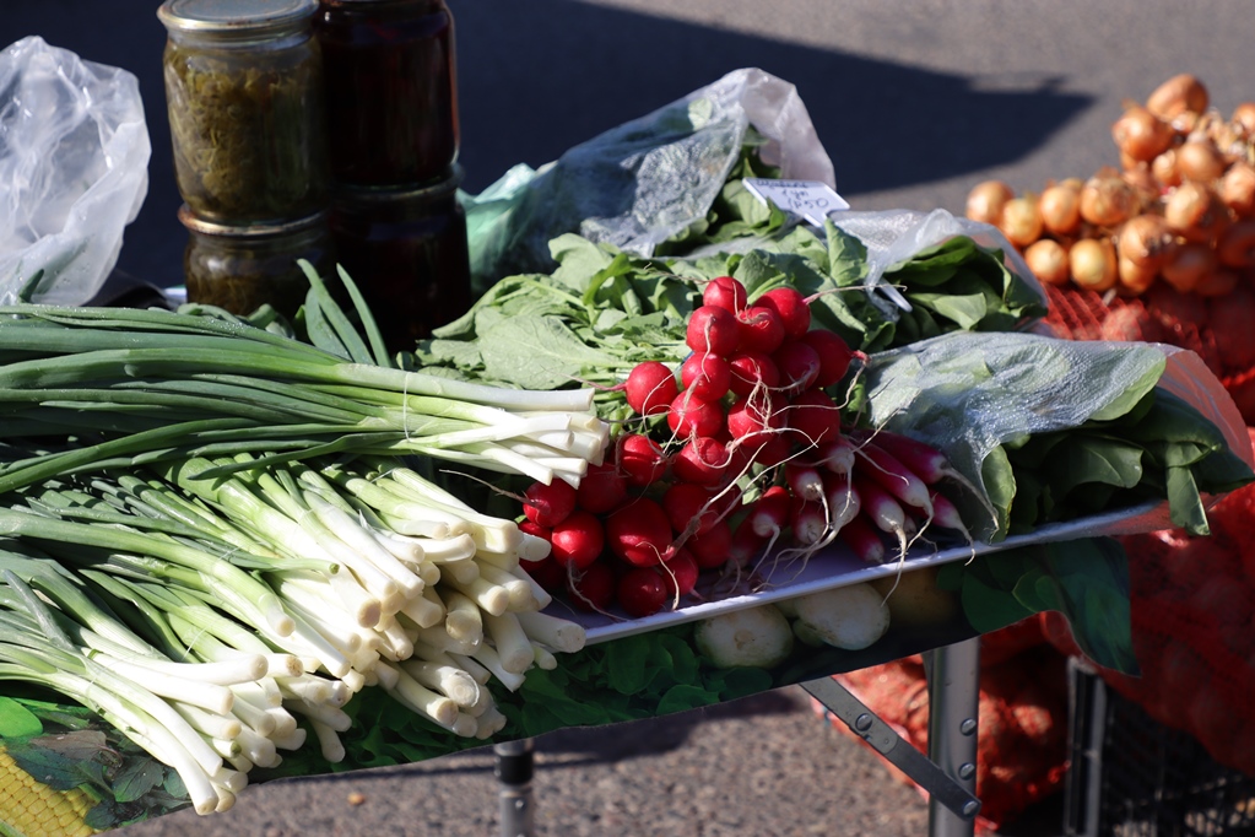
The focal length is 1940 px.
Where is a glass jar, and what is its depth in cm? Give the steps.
Location: (405, 257)
Endpoints: (383, 189), (431, 334)
Apparent span = √((431 - 383)² + (334 - 189)²) = 153 px
True span ≈ 10.0 cm
Distance = focal length · true span / apparent span = 1940 · 10.0 / 153 = 126.8 cm
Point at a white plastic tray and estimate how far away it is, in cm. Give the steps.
Location: (852, 573)
Endpoints: (555, 614), (1162, 513)
Apparent span = √((1162 - 555)² + (614 - 513)²) = 615 px
True span ≈ 34.3 cm
Distance = focal length · true span / apparent span = 1940 · 34.3 / 615 = 108.2 cm
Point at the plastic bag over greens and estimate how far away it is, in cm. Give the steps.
Location: (642, 174)
Endpoints: (471, 244), (805, 109)
Apparent span = √((805 - 471)² + (244 - 109)²) = 360 px
True span ≈ 25.4 cm
Distance = focal length · true span / apparent span = 1940 · 25.4 / 360 = 136.9 cm
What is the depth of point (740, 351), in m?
1.061
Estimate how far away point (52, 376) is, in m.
1.033
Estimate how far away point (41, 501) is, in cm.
102.8
